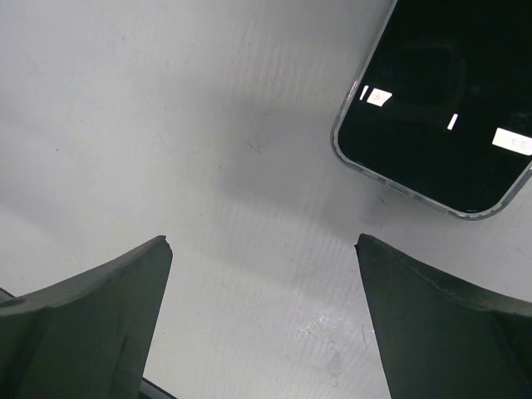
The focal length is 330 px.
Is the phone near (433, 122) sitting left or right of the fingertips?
Right.

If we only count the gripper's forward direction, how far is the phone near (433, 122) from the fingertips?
2.4 centimetres.

